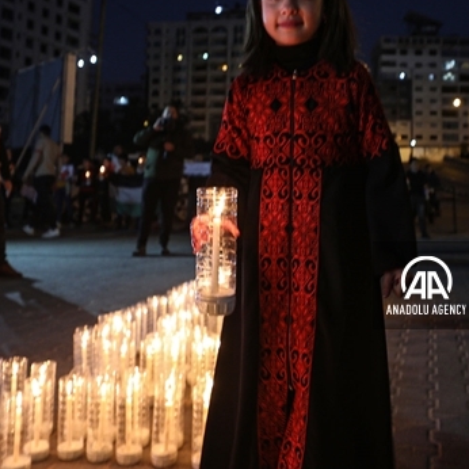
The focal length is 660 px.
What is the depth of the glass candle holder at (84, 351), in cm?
358.8
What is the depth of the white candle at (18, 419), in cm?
287.7
